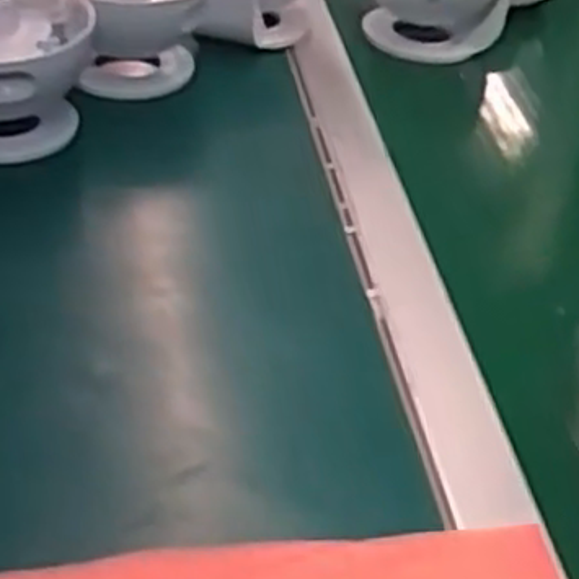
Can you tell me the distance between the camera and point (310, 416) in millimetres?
662

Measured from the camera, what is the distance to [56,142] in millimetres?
720

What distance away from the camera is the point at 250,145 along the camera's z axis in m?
0.768

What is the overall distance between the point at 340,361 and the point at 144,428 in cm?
16.8

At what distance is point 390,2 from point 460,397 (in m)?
0.416

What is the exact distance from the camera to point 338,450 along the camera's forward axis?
650 mm

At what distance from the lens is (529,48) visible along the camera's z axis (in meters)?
0.952

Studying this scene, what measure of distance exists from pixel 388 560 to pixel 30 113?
1.345 feet

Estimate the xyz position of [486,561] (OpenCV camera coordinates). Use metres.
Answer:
(0.079, 0.110, 0.451)

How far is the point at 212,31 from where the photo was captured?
838 mm

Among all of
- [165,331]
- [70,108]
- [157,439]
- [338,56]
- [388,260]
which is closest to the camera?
[157,439]

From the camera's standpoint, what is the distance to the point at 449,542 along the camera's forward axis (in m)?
0.462

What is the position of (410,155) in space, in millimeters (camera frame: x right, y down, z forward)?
(103, -114, 975)

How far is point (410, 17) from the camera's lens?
885 mm

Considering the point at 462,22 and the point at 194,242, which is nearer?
the point at 194,242

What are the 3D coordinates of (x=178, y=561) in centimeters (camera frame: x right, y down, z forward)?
(-4.4, 10.9, 44.4)

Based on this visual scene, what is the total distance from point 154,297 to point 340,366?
0.408ft

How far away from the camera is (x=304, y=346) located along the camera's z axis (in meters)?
0.670

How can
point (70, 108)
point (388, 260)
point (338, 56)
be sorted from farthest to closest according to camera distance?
point (338, 56)
point (70, 108)
point (388, 260)

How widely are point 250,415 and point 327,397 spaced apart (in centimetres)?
5.1

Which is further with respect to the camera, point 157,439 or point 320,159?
point 320,159

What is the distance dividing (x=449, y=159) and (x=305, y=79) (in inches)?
7.38

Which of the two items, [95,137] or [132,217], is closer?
[132,217]
